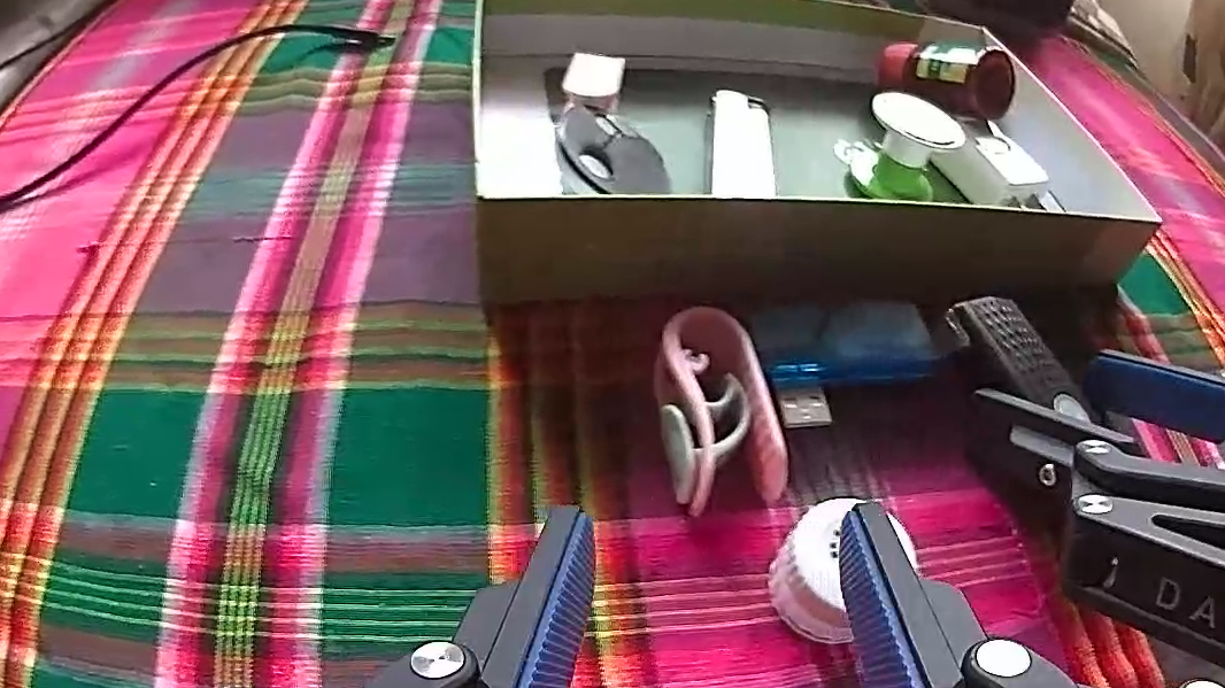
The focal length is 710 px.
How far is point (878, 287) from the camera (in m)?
0.211
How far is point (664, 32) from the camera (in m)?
0.276
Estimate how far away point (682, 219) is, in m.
0.171
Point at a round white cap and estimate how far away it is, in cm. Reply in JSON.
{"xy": [806, 567], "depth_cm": 13.0}
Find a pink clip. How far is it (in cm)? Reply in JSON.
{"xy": [703, 340], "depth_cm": 16.8}
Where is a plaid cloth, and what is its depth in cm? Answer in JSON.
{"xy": [180, 428], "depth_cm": 13.6}
